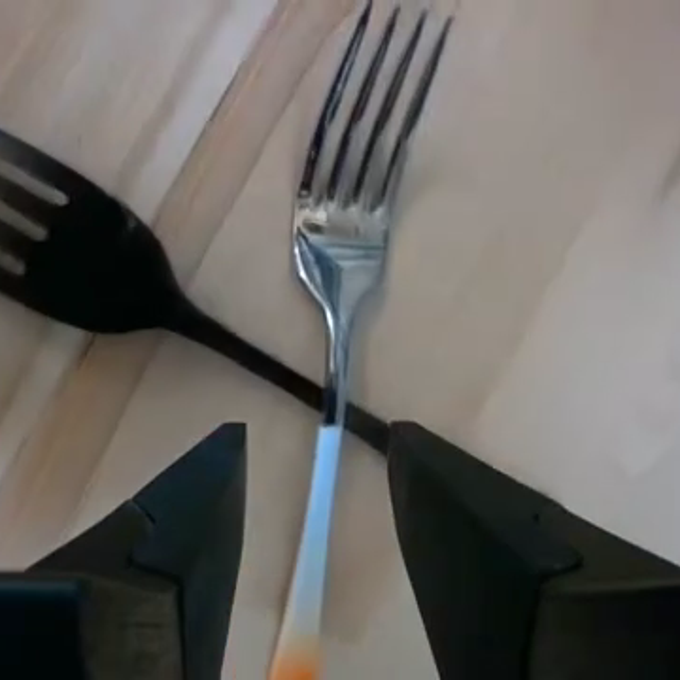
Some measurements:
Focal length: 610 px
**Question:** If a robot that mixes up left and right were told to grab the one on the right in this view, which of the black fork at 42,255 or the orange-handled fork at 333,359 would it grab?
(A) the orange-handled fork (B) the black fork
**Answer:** B

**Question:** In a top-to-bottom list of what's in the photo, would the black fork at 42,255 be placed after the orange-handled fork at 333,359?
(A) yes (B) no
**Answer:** B

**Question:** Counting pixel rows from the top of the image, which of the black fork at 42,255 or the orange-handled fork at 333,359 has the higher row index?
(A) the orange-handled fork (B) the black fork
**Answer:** A

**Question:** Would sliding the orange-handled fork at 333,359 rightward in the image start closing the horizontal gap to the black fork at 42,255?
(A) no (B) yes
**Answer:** A

